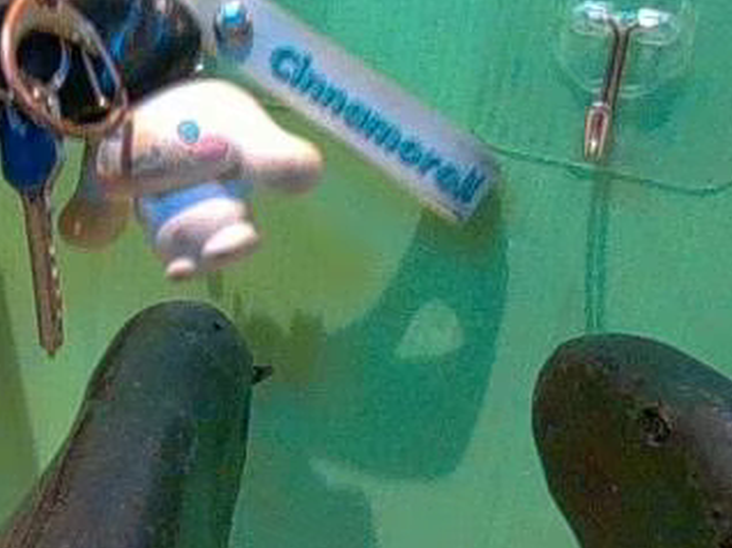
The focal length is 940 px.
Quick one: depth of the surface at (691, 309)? Approximately 6.9 inches
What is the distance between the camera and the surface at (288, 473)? Approximately 9.0 inches
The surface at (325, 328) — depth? Approximately 8.4 inches
